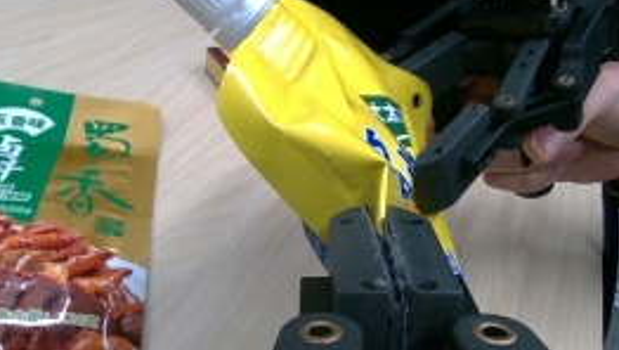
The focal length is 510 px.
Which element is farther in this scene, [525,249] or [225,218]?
[525,249]

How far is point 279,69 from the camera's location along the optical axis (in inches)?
5.54

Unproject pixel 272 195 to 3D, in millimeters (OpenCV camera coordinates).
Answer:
(-24, 14, 343)

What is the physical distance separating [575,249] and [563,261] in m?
0.021

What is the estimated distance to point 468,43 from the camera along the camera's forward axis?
22.9 cm

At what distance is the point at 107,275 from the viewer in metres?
0.258

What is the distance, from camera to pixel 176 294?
0.262 metres

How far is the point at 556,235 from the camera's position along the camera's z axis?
0.370 meters

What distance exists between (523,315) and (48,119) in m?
0.329

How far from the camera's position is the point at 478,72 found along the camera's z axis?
0.234 metres

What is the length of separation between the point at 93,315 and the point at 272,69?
16.2 cm

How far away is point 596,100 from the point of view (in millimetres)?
232

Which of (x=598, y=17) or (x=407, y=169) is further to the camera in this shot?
(x=598, y=17)

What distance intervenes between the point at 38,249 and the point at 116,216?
0.048 m

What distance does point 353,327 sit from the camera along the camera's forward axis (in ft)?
0.228

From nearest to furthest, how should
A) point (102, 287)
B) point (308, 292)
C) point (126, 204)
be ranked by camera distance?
point (308, 292)
point (102, 287)
point (126, 204)

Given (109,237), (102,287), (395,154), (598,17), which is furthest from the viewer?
(109,237)

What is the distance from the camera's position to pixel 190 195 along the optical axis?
32.7 cm

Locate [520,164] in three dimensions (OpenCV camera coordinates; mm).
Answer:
(104, -5, 249)

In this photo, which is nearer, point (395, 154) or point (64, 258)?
point (395, 154)

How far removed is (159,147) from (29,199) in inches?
3.87

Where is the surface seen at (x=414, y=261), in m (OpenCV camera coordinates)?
(0.018, 0.015, 0.087)
